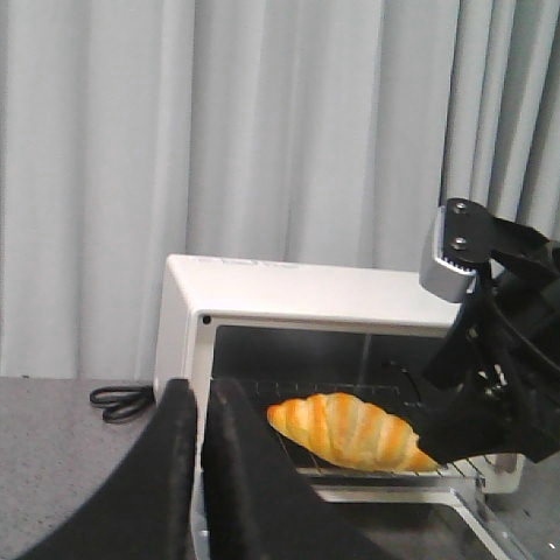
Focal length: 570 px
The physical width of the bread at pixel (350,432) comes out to 6.0 cm.
